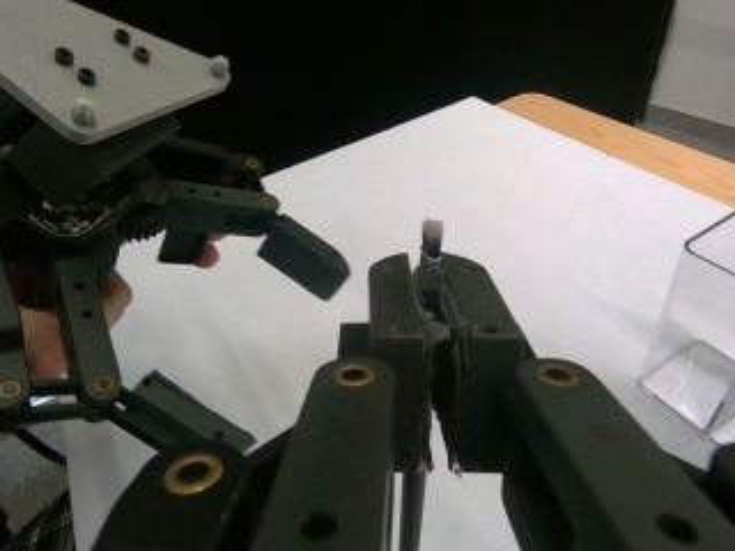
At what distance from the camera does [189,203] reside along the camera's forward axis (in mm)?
198

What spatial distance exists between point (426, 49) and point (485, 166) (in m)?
0.96

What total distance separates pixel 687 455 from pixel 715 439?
16 mm

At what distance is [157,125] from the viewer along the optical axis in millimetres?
164

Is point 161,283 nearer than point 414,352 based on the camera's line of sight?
No

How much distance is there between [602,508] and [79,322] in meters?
0.16

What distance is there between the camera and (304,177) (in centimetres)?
51.0

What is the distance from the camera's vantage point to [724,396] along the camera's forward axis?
0.23 meters

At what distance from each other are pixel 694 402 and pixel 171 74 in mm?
281

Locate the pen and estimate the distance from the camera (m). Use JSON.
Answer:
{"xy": [430, 244], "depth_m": 0.107}

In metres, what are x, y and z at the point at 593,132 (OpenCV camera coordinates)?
(0.252, -0.160, 0.549)

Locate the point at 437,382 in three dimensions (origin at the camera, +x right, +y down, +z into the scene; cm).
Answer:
(1.3, 1.9, 8.9)

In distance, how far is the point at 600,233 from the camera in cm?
38.8

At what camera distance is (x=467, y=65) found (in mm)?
1394

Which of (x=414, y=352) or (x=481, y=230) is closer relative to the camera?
(x=414, y=352)

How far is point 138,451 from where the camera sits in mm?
298

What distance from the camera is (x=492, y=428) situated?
3.13 inches

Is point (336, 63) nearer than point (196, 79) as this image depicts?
No
